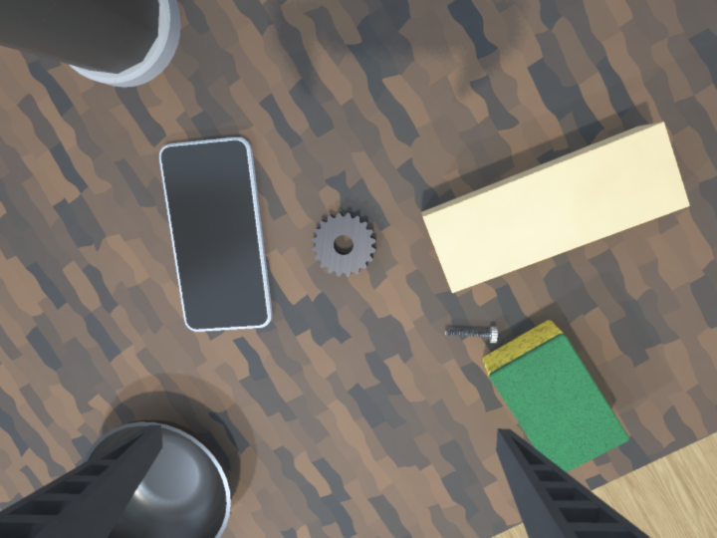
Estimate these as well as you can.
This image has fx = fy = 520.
> Distance between the gear @ (x=330, y=248) and the bowl @ (x=173, y=486) please
Give it in centimetres. Return JSON.
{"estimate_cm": 24.6}
> need distance the bolt @ (x=472, y=333) to the phone @ (x=216, y=233)
Give it in centimetres. Return JSON.
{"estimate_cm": 20.5}
> I want to know how far the bowl @ (x=173, y=486) is from the camera. Give it in centimetres. Return JSON.
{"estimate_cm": 44.0}
